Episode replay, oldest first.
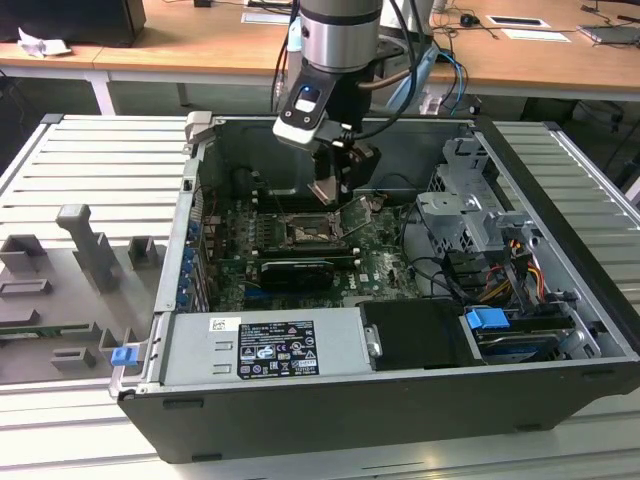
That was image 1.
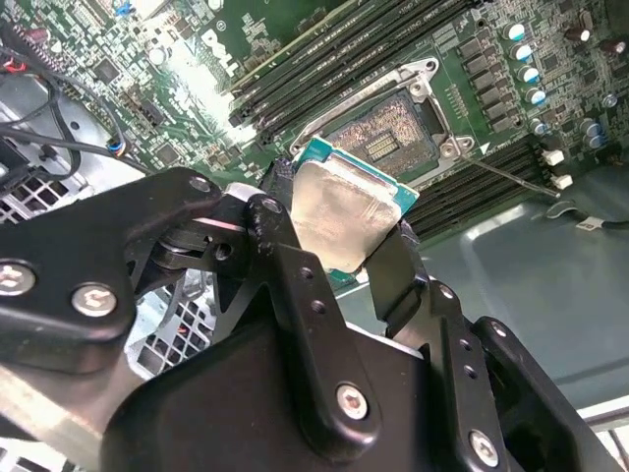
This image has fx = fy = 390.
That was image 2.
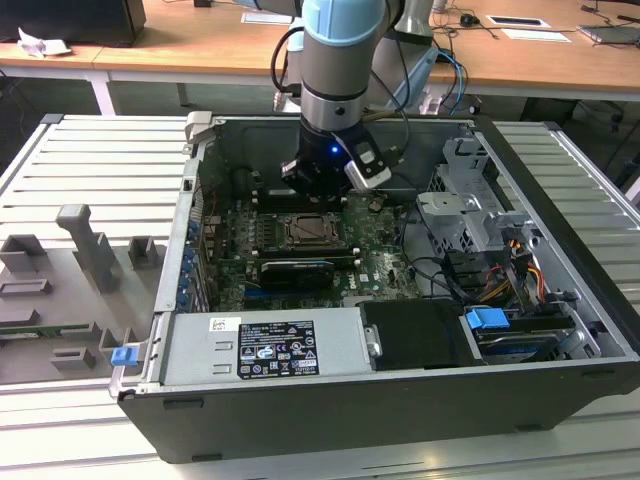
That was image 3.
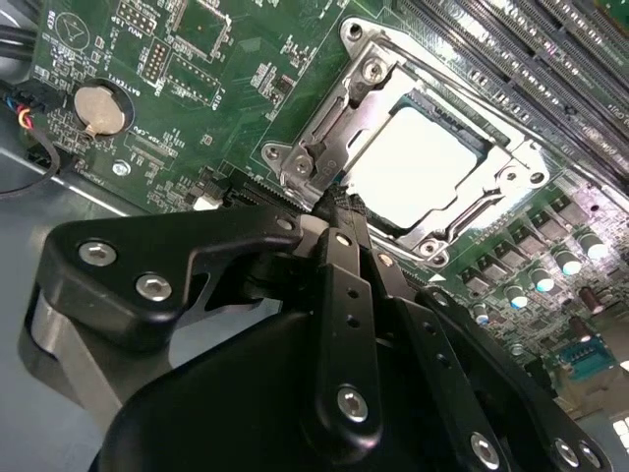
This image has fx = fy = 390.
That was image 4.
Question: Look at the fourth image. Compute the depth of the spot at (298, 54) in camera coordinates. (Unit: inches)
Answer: 5.5

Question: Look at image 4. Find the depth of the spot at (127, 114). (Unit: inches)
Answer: 6.1

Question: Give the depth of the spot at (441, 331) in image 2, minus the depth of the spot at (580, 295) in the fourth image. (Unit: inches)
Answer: -3.8

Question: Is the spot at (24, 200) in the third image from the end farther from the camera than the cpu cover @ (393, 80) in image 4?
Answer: yes

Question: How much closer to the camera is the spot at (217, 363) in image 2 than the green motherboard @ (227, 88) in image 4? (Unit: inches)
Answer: 3.3

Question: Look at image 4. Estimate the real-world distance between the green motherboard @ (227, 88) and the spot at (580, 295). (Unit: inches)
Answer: 7.5

